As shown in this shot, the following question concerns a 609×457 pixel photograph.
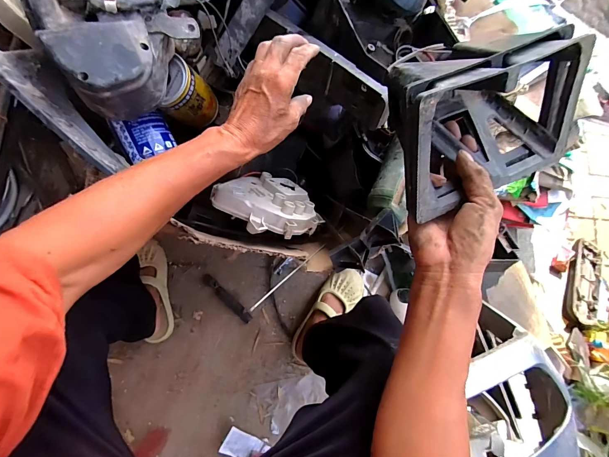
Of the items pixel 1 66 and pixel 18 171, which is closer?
pixel 1 66

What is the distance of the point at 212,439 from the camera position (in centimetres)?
73.0

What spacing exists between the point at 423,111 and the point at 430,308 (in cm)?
16.1

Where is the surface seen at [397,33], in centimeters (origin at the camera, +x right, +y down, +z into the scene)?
(15.5, -32.6, 53.1)

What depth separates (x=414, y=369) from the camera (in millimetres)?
275

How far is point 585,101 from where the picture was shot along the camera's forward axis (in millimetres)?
667

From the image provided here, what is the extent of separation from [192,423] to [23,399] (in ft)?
2.160

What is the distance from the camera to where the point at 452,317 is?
0.267 m

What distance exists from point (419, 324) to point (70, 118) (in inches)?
15.25

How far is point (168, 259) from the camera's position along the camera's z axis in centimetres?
78.1

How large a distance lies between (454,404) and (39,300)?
320 millimetres

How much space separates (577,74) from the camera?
26.9 cm

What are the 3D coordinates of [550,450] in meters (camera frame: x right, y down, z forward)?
(0.423, 0.383, 0.546)

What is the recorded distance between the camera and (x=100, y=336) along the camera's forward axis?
44.3 cm

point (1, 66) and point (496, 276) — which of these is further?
point (496, 276)

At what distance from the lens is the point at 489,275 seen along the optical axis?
3.443 feet

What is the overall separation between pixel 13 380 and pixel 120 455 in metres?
0.287

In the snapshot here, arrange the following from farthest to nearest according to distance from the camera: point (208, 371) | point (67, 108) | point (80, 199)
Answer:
point (208, 371) > point (67, 108) > point (80, 199)

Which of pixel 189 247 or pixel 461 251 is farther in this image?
pixel 189 247

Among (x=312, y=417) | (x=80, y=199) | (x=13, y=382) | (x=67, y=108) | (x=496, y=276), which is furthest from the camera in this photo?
(x=496, y=276)

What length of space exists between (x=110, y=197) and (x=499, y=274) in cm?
111.4

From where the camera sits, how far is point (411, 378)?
27.5cm

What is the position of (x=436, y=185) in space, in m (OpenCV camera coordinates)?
(0.120, -0.039, 0.289)
